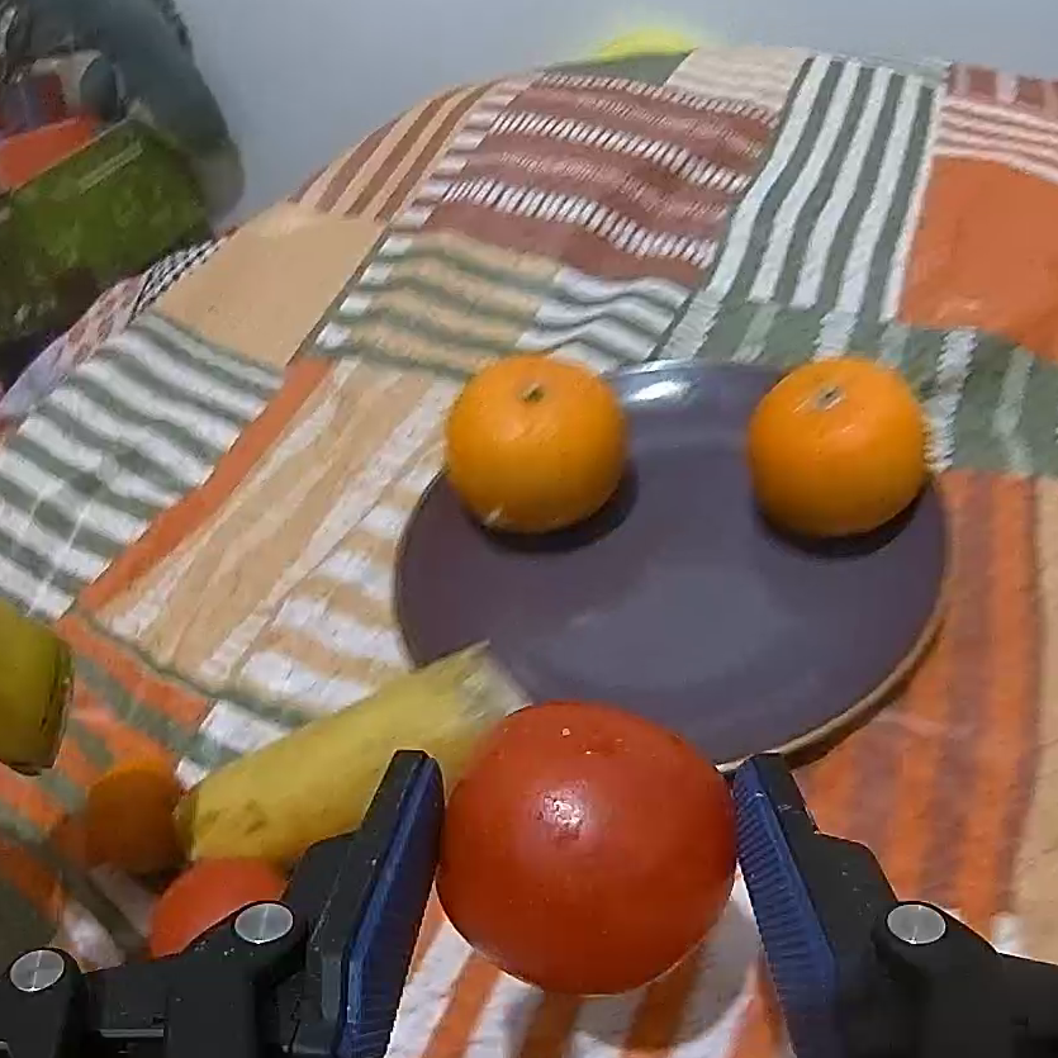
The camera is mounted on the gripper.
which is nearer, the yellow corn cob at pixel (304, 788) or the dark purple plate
The yellow corn cob.
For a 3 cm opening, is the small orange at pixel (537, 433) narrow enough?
No.
